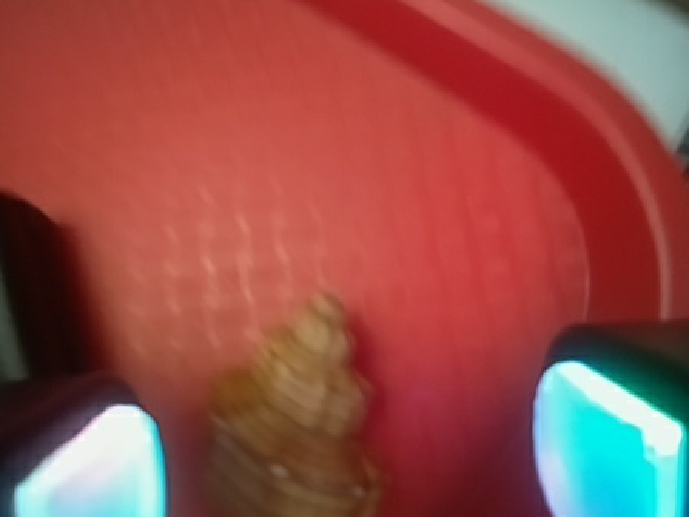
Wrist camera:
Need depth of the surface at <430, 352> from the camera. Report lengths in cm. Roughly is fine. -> 11 cm.
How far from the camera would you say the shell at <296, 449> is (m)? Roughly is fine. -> 0.10 m.
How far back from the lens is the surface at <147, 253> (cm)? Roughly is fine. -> 12 cm.
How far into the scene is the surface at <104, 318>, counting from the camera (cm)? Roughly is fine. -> 11 cm.
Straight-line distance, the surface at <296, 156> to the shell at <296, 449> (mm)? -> 64 mm.
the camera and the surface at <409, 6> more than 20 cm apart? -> No.
